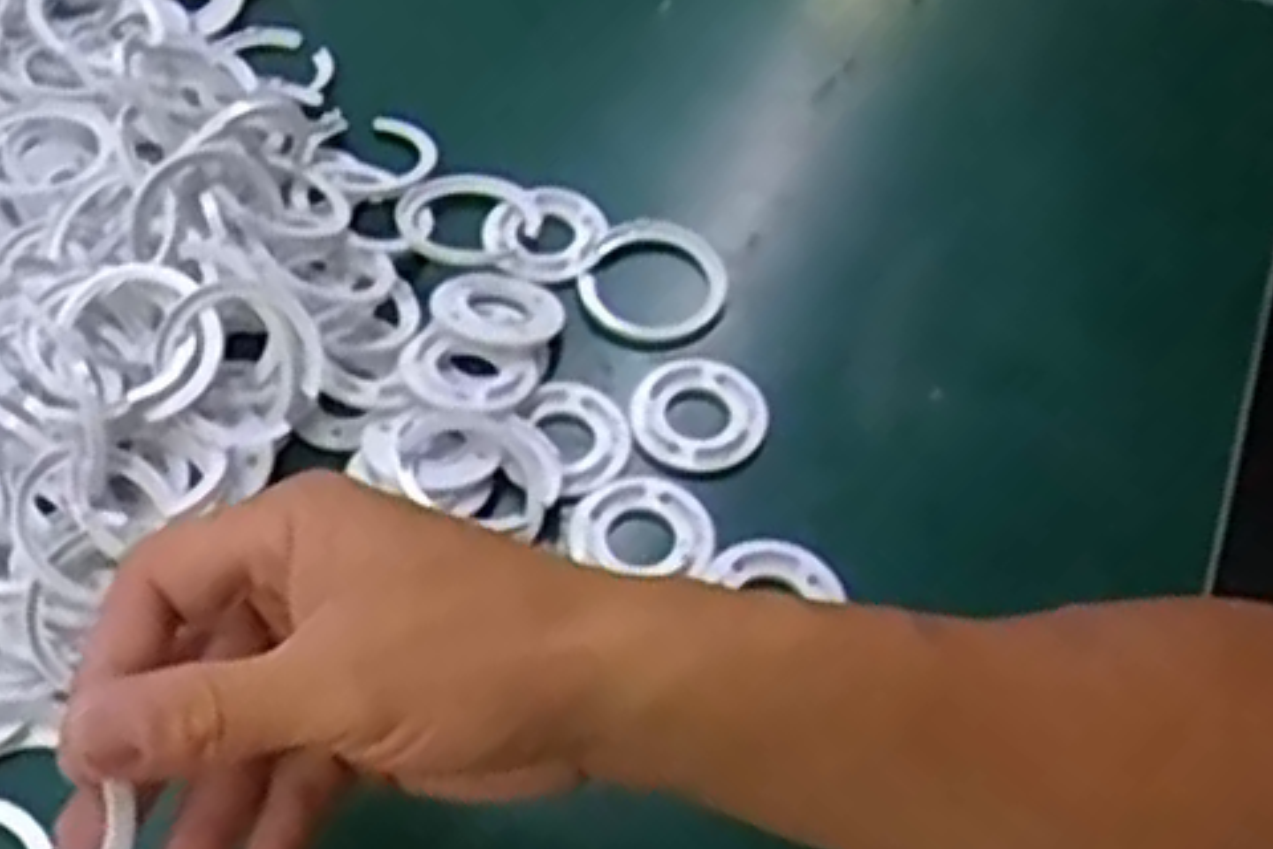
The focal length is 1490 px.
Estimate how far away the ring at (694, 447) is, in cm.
48.8
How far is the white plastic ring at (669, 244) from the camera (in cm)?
51.8
